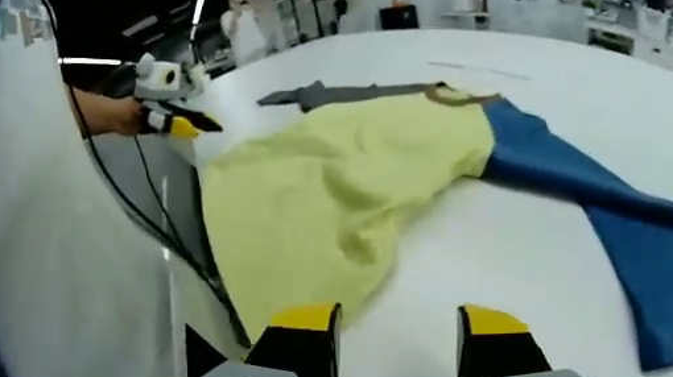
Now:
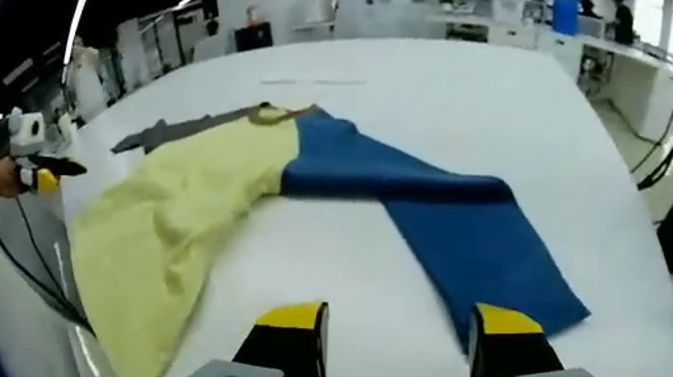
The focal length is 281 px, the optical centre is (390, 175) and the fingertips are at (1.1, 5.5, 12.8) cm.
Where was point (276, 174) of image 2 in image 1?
[482, 157]
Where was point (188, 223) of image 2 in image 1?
[384, 189]
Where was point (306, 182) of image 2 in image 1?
[511, 172]
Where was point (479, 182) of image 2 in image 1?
[665, 206]
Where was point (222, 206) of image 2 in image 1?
[422, 179]
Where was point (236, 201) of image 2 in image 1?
[441, 177]
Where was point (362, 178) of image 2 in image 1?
[567, 179]
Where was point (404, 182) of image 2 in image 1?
[604, 191]
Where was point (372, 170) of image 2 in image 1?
[574, 172]
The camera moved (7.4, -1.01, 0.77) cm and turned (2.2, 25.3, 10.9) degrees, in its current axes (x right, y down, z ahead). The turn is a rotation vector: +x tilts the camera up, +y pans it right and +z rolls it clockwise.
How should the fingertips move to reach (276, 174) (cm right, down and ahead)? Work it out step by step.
Match in image 1: (482, 157)
Lens distortion: too large to triangulate
Depth by eye ≈ 24.8 cm
Right of the camera ≈ -10.7 cm
Down from the camera ≈ -0.1 cm
Offset = (right, down, depth) − fingertips = (-10.7, -0.1, 24.8) − (1.1, 5.5, 12.8) = (-11.8, -5.6, 12.0) cm
Is that point where the fingertips would close? no
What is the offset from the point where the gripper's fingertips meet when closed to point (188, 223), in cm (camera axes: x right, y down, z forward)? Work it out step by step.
Match in image 1: (384, 189)
Lens distortion: too large to triangulate
Depth by eye ≈ 19.2 cm
Right of the camera ≈ -17.3 cm
Down from the camera ≈ 4.1 cm
Offset = (right, down, depth) − fingertips = (-17.3, 4.1, 19.2) − (1.1, 5.5, 12.8) = (-18.4, -1.4, 6.4) cm
Is that point where the fingertips would close? no
